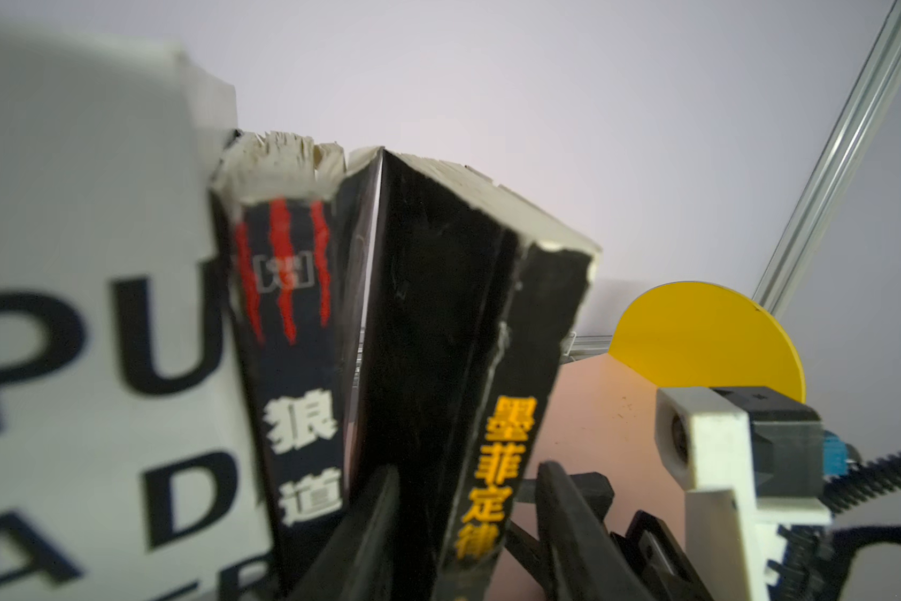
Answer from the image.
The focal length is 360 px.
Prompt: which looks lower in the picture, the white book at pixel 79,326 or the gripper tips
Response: the gripper tips

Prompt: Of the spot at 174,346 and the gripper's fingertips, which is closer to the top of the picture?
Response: the spot at 174,346

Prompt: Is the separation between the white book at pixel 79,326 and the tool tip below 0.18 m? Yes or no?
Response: yes

